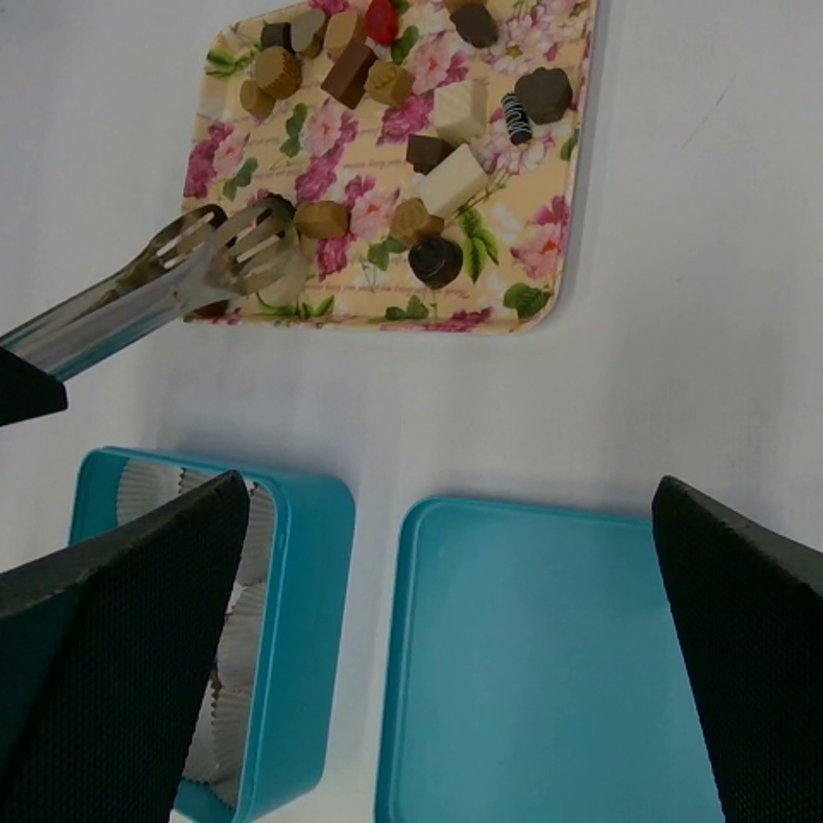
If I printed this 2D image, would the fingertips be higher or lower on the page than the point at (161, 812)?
The fingertips are higher in the 2D image.
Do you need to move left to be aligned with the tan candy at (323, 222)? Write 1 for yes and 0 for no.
1
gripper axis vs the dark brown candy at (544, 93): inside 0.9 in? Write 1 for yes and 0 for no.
0
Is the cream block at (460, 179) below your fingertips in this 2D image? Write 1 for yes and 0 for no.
0.
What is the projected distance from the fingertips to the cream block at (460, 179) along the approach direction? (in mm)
Roughly 232 mm.
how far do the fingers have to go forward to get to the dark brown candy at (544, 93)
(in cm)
Looks like 24.9 cm.
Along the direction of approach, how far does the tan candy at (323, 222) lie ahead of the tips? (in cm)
The tan candy at (323, 222) is 25.6 cm ahead.
